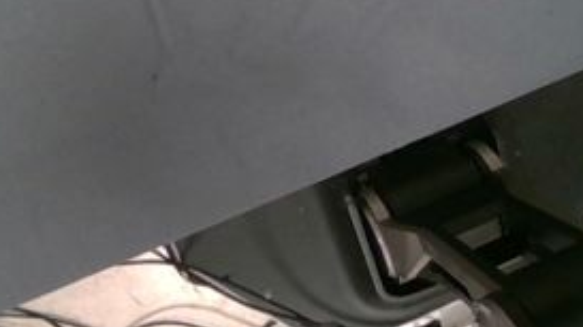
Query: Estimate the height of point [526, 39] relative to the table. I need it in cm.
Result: about 0.0 cm
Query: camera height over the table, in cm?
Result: about 28.5 cm
